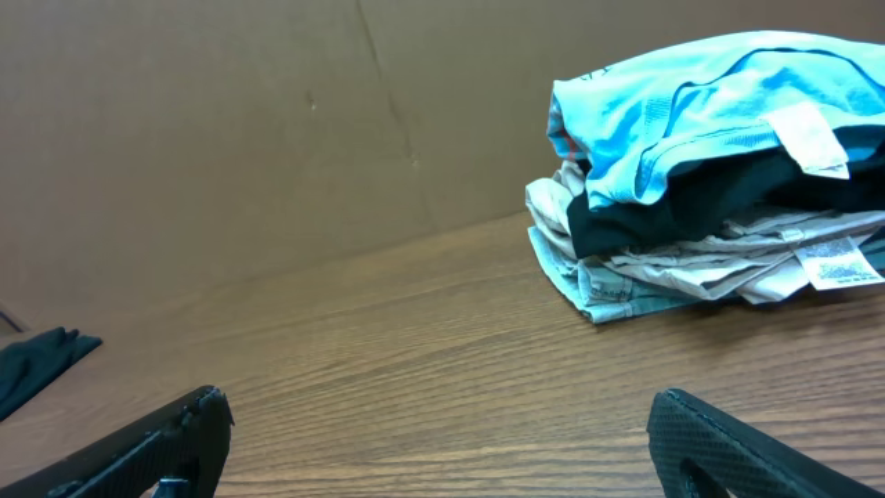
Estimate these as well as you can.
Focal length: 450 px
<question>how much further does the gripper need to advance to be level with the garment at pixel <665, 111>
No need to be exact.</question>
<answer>0.26 m</answer>
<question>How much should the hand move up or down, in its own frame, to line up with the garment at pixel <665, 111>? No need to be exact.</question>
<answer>up by 0.03 m</answer>
